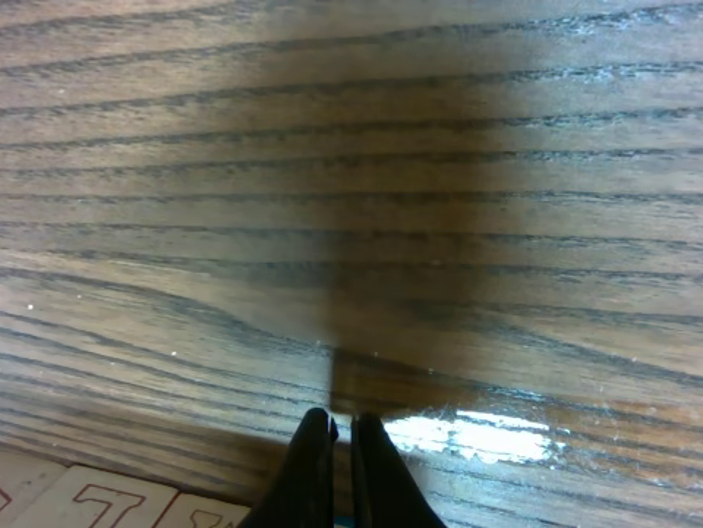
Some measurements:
Question: Estimate depth: the surface at (399, 434). Answer in meters. Round it.
Answer: Somewhere near 0.10 m.

Question: Length of the straight line joining the surface at (62, 500) and the surface at (176, 333)? Answer in meters. Round it.
Answer: Around 0.05 m, point to point.

Question: how far the surface at (399, 434) from the surface at (481, 343)
Answer in meters. Round it.
Answer: My estimate is 0.03 m.

Question: What's the distance from my viewpoint to the surface at (109, 134)? Answer in meters. Round it.
Answer: Approximately 0.10 m.

Question: Length of the straight line joining the surface at (109, 134) and the surface at (478, 329)? Answer in meters. Round it.
Answer: About 0.09 m.

Question: does the surface at (548, 77) sit further than 0.11 m away from the lens
Answer yes or no.
Answer: no

Question: In this picture, how far from the camera is the surface at (62, 500)? Answer in meters. Round it.
Answer: I'd say 0.11 m.

